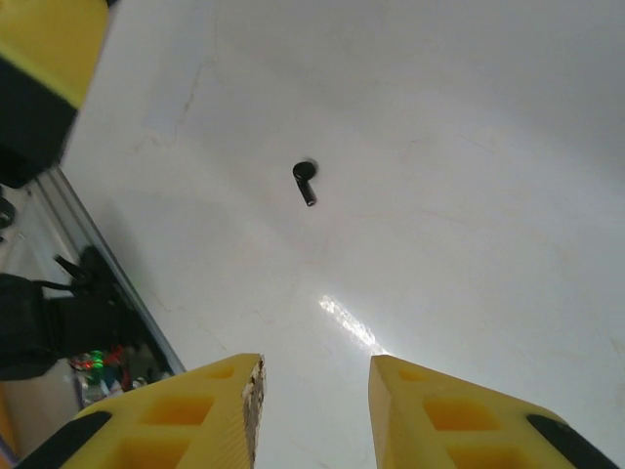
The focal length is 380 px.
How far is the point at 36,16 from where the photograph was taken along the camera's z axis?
0.118 m

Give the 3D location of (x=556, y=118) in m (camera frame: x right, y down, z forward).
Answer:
(0.130, -0.060, 0.199)

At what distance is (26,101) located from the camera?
0.424ft

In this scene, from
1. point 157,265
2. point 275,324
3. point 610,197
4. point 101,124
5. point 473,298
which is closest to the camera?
point 610,197

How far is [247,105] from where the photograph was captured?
1.074 ft

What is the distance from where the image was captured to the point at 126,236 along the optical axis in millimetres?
426

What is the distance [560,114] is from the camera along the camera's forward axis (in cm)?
19.8

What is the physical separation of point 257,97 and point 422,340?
230mm

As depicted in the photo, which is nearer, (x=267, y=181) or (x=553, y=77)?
(x=553, y=77)

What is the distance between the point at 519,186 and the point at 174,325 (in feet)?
1.043

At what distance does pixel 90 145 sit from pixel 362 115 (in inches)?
15.18

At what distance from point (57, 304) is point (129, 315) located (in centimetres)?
6.8

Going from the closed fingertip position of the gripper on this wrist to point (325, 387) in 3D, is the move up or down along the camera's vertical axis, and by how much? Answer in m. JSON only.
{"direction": "down", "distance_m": 0.076}

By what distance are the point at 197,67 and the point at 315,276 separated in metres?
0.238

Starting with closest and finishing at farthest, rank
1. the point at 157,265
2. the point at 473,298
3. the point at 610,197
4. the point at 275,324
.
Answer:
the point at 610,197 < the point at 473,298 < the point at 275,324 < the point at 157,265

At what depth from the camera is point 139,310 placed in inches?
15.97

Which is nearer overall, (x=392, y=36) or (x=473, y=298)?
(x=473, y=298)

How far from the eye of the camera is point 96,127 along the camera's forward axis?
0.477 meters

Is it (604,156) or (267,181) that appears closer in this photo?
(604,156)

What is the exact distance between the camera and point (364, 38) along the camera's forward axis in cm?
26.6

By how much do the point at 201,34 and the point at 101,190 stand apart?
0.225 metres

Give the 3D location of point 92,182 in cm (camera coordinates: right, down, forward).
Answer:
(-27.2, -6.3, 47.5)

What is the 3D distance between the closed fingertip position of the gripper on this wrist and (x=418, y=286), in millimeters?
158

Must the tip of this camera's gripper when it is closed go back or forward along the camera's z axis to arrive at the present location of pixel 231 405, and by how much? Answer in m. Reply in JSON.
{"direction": "back", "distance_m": 0.028}

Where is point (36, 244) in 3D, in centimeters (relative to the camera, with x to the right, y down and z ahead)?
(-40.4, 1.7, 56.1)

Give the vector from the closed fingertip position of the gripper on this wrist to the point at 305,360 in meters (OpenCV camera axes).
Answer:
(-0.005, 0.060, 0.189)

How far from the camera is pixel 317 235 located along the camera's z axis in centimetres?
28.1
